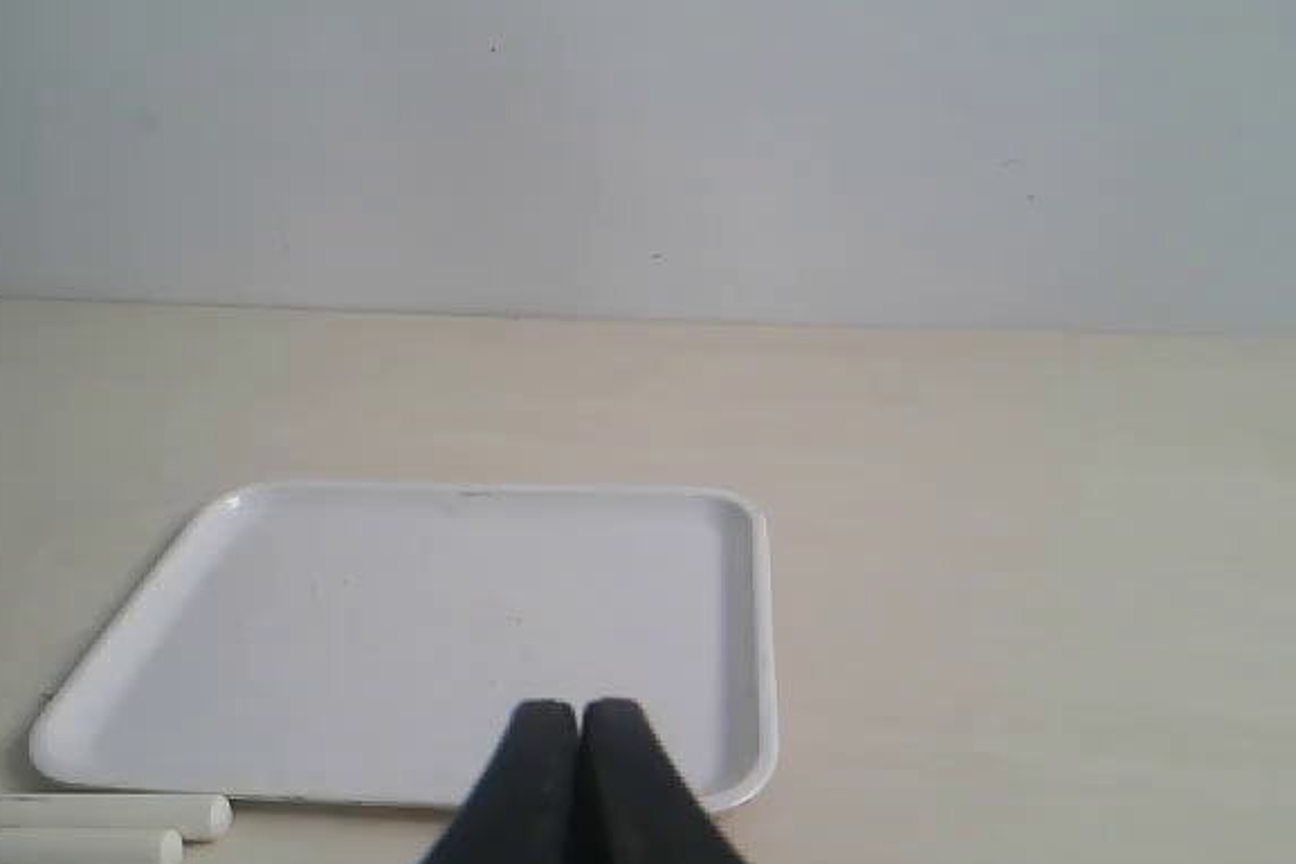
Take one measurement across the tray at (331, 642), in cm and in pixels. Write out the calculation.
Actual size ≈ 26.3 cm
Opposite edges: (96, 641), (770, 650)
Size in the image = √((770 - 96)² + (650 - 641)²) = 674 px
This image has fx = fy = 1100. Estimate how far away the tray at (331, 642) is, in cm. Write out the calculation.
Distance = focal length × actual size / size in the image = 1100 × 26.3 / 674 = 42.9 cm
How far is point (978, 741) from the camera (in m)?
0.379
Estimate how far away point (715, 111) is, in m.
0.619
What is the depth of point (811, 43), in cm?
59.0
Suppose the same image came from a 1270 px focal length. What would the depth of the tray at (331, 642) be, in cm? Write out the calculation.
Distance = focal length × actual size / size in the image = 1270 × 26.3 / 674 = 49.6 cm
